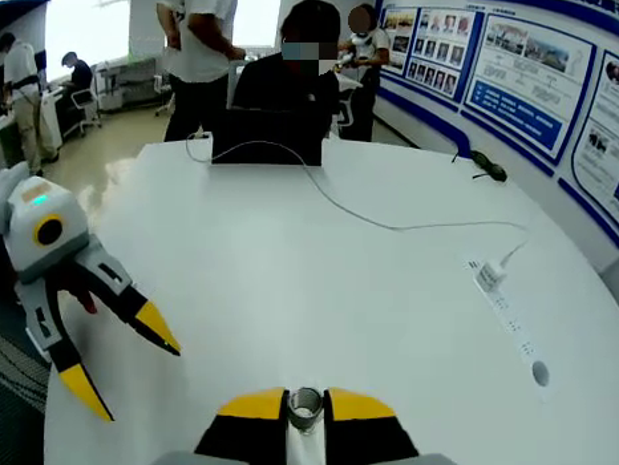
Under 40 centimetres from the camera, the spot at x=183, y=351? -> yep
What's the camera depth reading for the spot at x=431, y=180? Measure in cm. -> 63.4 centimetres
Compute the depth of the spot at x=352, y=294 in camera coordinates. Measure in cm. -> 32.5 centimetres
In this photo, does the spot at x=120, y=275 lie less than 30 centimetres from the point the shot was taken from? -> yep
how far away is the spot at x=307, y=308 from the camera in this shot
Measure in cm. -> 30.0 centimetres
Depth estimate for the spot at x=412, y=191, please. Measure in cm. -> 56.0 centimetres
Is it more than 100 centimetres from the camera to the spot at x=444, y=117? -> yep
